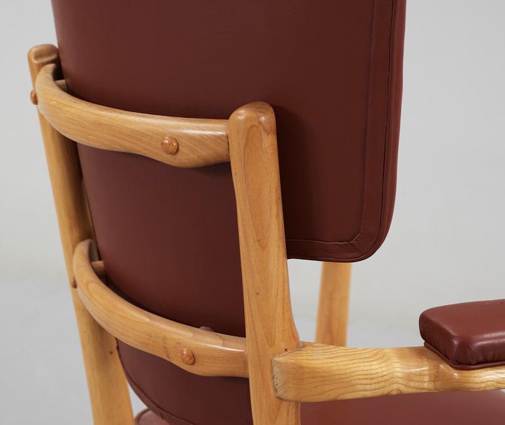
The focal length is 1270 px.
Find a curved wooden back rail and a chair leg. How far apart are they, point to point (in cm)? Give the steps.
Curved wooden back rail: at (131, 128), depth: about 175.7 cm
Chair leg: at (333, 304), depth: about 269.4 cm
Gap across the image: about 46.0 cm
Depth gap = 269.4 - 175.7 = 93.7 cm
Total distance = sqrt(gap across the image^2 + depth gap^2) = sqrt(46.0^2 + 93.7^2) = 104.4 cm
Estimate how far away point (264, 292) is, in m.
1.74
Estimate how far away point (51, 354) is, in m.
3.45
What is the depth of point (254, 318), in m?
1.75
